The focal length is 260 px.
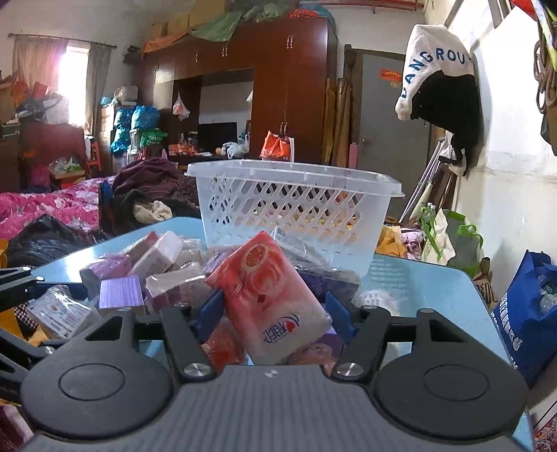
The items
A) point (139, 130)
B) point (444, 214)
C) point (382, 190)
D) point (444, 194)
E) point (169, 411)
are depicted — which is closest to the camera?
point (169, 411)

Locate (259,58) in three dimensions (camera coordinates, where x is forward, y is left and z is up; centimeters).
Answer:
(229.2, 17.7, 184.2)

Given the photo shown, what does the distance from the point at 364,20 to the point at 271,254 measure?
3.406m

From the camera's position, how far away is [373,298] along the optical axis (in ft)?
0.642

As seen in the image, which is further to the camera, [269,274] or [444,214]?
[444,214]

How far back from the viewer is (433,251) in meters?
0.755

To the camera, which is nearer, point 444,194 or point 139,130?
point 444,194

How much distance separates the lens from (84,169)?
8.203 feet

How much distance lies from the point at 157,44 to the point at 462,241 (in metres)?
4.018

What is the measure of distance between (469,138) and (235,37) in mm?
2601

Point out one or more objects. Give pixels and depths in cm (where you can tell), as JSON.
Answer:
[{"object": "red-pink tissue pack", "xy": [275, 306], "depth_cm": 12.3}, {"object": "blue bag", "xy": [529, 313]}, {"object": "bed", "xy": [45, 209]}, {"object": "dark wardrobe", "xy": [272, 90], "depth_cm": 236.3}]

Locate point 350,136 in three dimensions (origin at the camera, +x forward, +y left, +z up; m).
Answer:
(2.596, -0.800, 1.040)

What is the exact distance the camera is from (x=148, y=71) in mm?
2851

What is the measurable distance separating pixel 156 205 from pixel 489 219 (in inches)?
56.73

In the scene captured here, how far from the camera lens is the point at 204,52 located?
2479 millimetres

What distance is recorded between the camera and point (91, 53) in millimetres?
2301

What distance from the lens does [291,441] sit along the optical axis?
0.037 meters

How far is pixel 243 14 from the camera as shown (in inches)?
84.83
